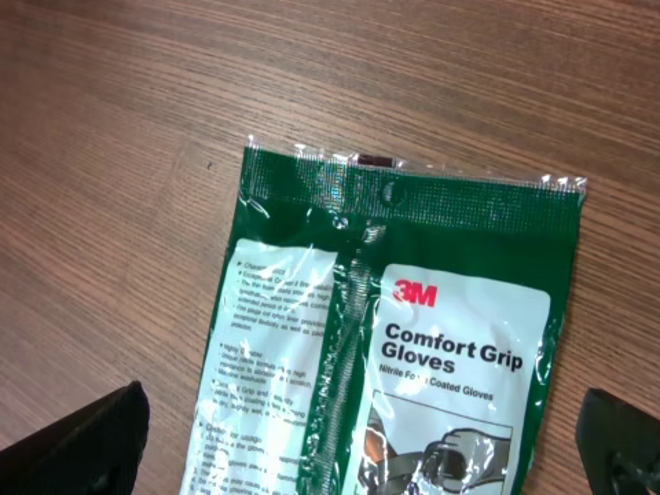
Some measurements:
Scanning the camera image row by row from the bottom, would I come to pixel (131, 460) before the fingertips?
Yes.
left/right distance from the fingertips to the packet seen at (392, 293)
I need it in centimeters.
Roughly 1.1 cm right for the packet seen at (392, 293).
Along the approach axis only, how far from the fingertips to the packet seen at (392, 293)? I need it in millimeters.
Something like 73 mm.
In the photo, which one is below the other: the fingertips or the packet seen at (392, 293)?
The fingertips appear below the packet seen at (392, 293) in the photo.
